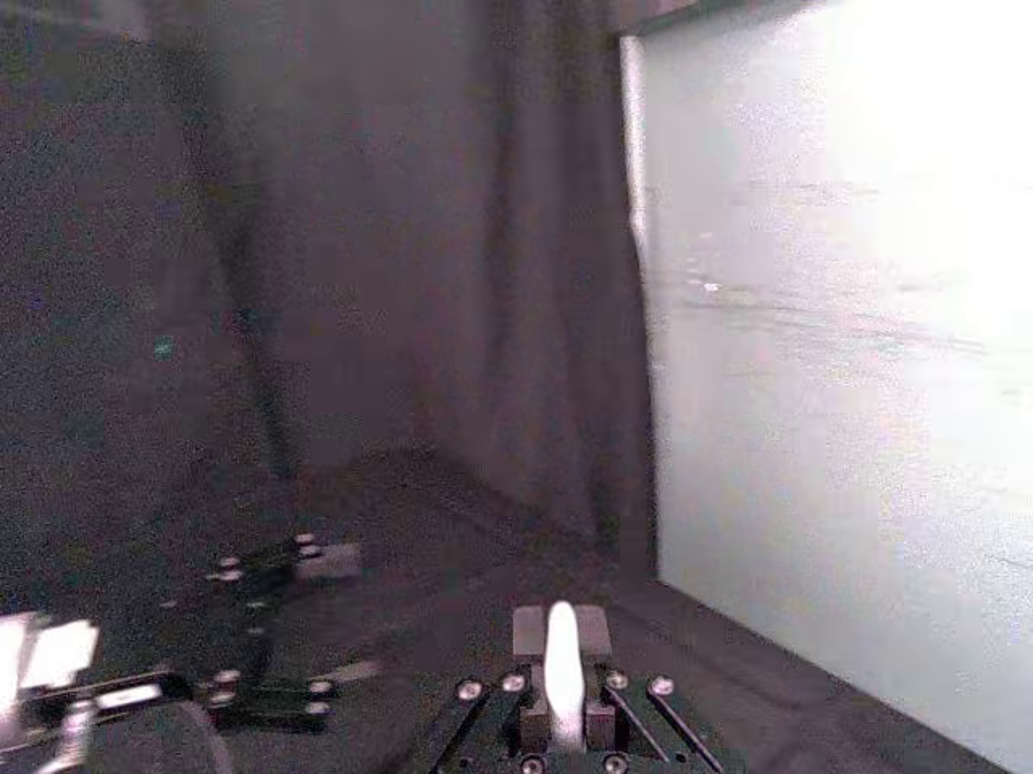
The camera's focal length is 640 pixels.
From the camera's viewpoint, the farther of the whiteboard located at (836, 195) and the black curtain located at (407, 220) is the black curtain.
